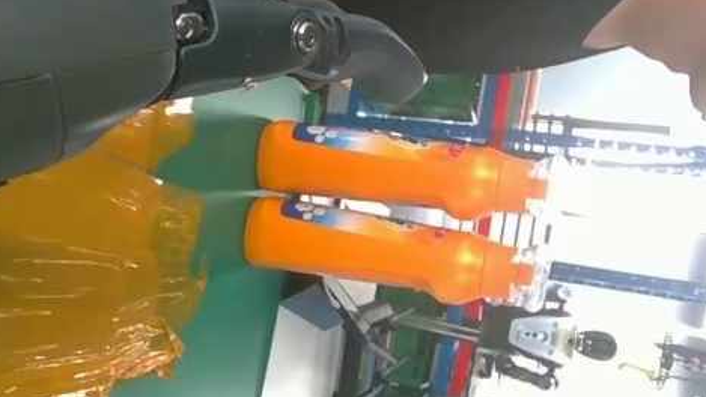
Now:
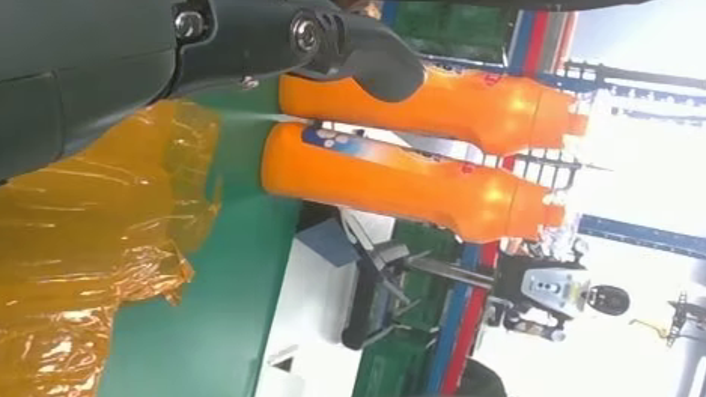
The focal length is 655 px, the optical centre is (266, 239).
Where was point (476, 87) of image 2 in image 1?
[442, 158]
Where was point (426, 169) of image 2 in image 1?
[401, 236]
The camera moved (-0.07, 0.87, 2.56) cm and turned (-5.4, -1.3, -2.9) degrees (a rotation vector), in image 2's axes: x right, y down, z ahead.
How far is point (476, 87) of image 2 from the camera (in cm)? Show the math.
Same point in image 1: (442, 158)
Lens distortion: small
Without the rotation = (442, 158) rotated by (5.4, 1.3, 2.9) degrees = (467, 103)
Disparity in y = 103 - 87 = 16 px
Pixels from centre = 103 - 239 = -136 px
Depth = (focal length * move down - pixels from centre * move ahead) / disparity = (655 * 0.87 - (-136) * 2.56) / 16 = (569.85 - (-348.16)) / 16 = 918.01 / 16 = 57.4 cm
